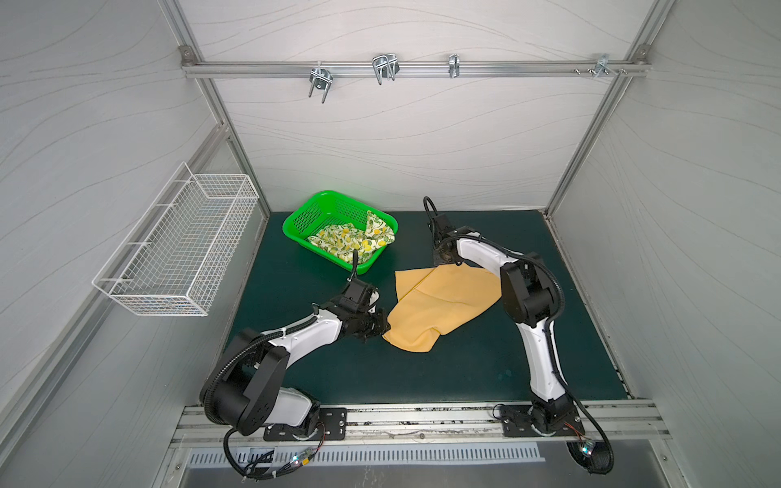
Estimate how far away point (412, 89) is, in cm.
88.7
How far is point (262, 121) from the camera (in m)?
0.96
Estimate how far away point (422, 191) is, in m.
1.21
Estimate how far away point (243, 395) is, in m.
0.43
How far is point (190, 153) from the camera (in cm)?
82.4
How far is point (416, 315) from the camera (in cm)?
90.4
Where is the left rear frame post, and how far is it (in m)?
(219, 109), 0.902 m
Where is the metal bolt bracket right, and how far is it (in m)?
(602, 64), 0.786 m
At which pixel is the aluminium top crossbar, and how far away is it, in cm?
(570, 68), 81.9 cm
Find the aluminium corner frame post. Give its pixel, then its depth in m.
(614, 94), 0.890 m
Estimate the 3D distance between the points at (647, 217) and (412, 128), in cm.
71.8
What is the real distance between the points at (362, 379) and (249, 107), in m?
0.88
